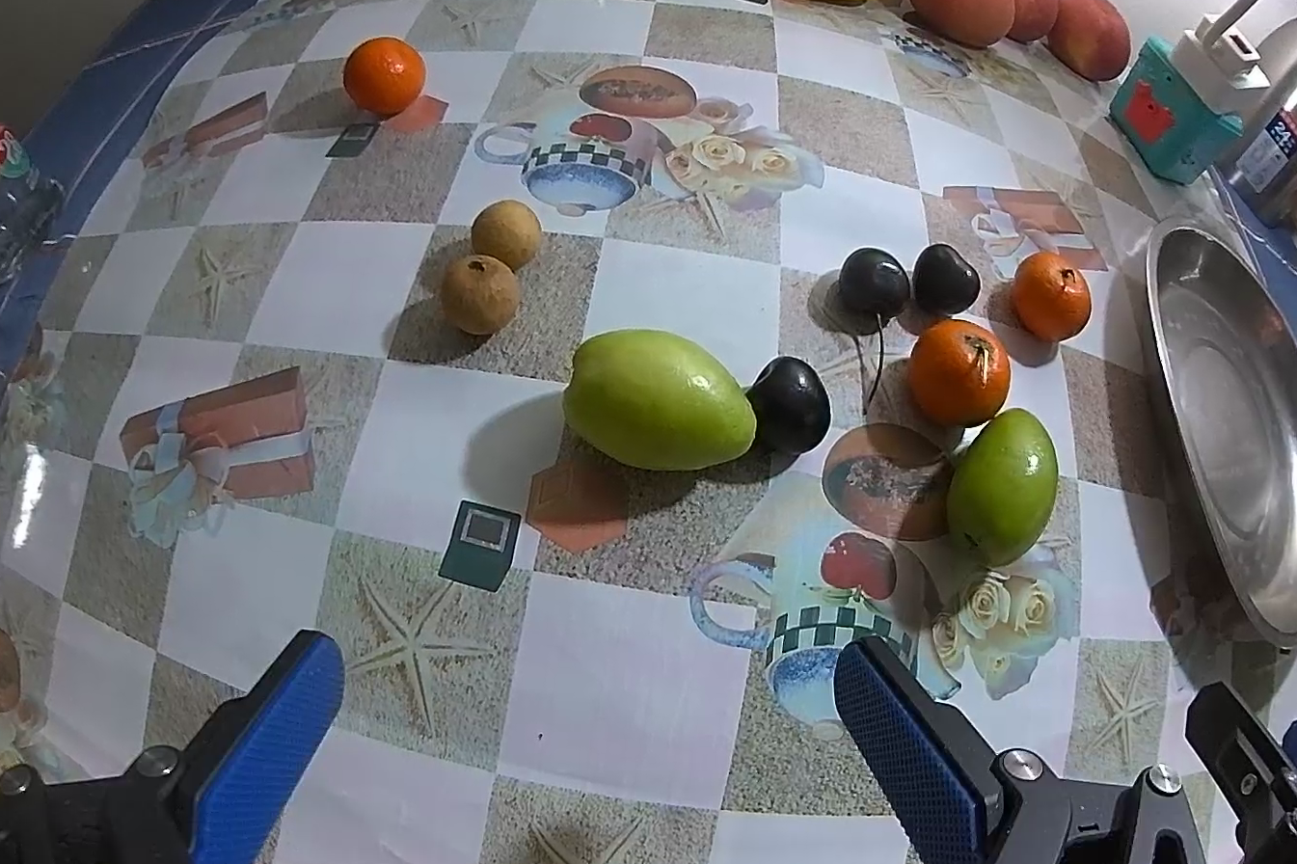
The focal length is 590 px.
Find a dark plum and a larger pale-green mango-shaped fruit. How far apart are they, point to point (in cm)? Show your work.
Dark plum: at (789, 406), depth ≈ 16.3 cm
Larger pale-green mango-shaped fruit: at (657, 413), depth ≈ 15.3 cm
Offset across the image ≈ 4.0 cm
Depth offset = 16.3 - 15.3 = 1.0 cm
Total distance = √(offset across the image² + depth offset²) = √(4.0² + 1.0²) = 4.1 cm
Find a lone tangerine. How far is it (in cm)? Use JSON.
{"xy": [384, 75], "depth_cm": 21.3}
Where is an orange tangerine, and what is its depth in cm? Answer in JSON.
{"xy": [958, 372], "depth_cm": 15.7}
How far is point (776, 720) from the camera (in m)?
0.155
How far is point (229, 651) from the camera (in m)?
0.167
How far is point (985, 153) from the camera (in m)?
0.220
